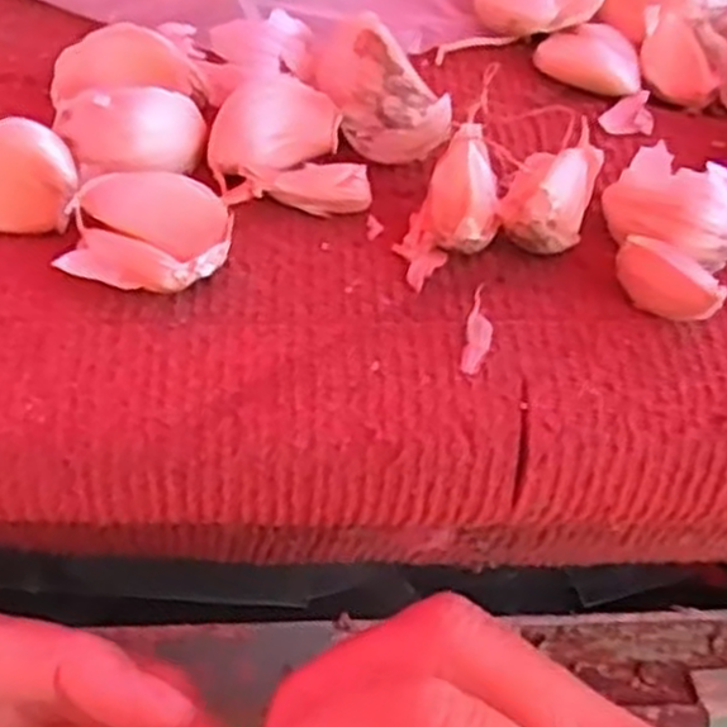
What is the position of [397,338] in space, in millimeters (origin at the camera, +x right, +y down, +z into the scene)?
(7, -5, 201)

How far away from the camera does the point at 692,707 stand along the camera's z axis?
10.47 inches

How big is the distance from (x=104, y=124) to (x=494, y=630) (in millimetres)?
133

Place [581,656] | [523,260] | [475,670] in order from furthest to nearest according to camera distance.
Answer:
1. [581,656]
2. [523,260]
3. [475,670]

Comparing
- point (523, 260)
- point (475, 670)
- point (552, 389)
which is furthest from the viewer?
point (523, 260)

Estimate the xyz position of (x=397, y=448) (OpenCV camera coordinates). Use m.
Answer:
(0.006, 0.017, 0.189)

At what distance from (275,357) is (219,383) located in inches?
0.49

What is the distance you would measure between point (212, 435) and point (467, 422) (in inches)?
1.95

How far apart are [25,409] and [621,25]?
187 mm

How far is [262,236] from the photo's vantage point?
218mm

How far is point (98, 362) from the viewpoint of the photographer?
0.626ft

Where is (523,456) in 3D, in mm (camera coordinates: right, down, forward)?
(31, 18, 193)

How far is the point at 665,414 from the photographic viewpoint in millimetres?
196

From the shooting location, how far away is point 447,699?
15.9 centimetres

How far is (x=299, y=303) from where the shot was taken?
0.20 metres

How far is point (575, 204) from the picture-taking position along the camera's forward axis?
216mm

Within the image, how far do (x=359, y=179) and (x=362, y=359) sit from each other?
4.7 cm

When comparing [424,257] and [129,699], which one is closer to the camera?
[129,699]

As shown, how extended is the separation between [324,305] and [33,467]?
0.07 meters

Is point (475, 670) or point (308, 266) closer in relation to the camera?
point (475, 670)

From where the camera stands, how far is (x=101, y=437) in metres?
0.18

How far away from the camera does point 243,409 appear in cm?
18.8

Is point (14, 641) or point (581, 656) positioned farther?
point (581, 656)
